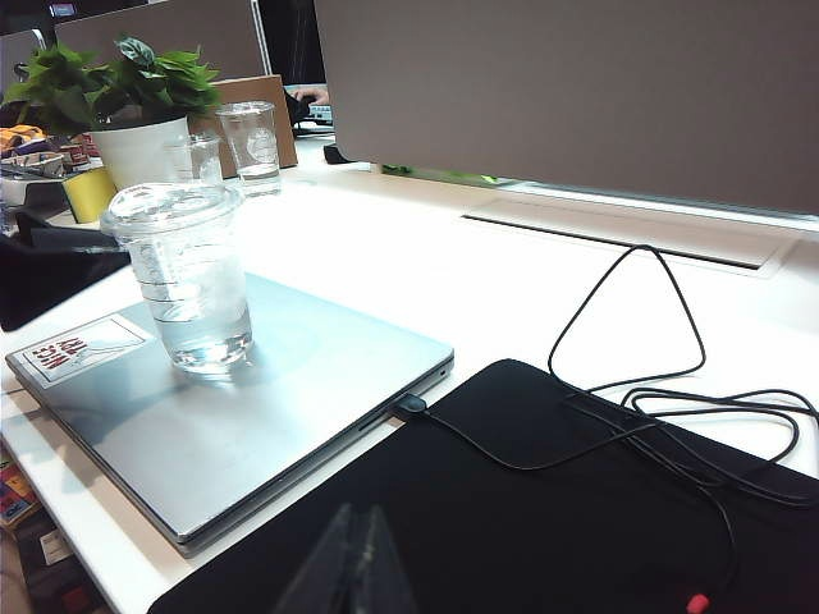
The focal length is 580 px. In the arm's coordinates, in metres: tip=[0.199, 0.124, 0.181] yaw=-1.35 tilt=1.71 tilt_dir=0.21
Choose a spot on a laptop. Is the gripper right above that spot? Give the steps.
Laptop: pixel (200, 448)
Where the gripper would land: below the picture
Error right in the picture ≈ -0.142 m
Error up in the picture ≈ 0.223 m
Picture right, in the arm's axes = (cos(yaw), sin(yaw)) = (cos(-1.35), sin(-1.35)) = (0.219, -0.976)
Picture up, in the arm's axes = (-sin(yaw), cos(yaw)) = (0.976, 0.219)
Move = error right × picture right + error up × picture up = -0.142 × (0.219, -0.976) + 0.223 × (0.976, 0.219) = (0.187, 0.187) m
Goal = tip + move = (0.199, 0.124) + (0.187, 0.187) = (0.386, 0.311) m
Length of the move = √(0.187² + 0.187²) = 0.264 m
Lined up (within 0.02 m)? 0.264 ≥ 0.02, so no
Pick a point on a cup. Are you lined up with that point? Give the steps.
Cup: pixel (174, 227)
Where the gripper would land: below the picture
Error right in the picture ≈ -0.156 m
Error up in the picture ≈ 0.291 m
Picture right, in the arm's axes = (cos(yaw), sin(yaw)) = (cos(-1.35), sin(-1.35)) = (0.219, -0.976)
Picture up, in the arm's axes = (-sin(yaw), cos(yaw)) = (0.976, 0.219)
Move = error right × picture right + error up × picture up = -0.156 × (0.219, -0.976) + 0.291 × (0.976, 0.219) = (0.250, 0.216) m
Goal = tip + move = (0.199, 0.124) + (0.250, 0.216) = (0.449, 0.340) m
Length of the move = √(0.250² + 0.216²) = 0.330 m
Lined up (within 0.02 m)? 0.330 ≥ 0.02, so no
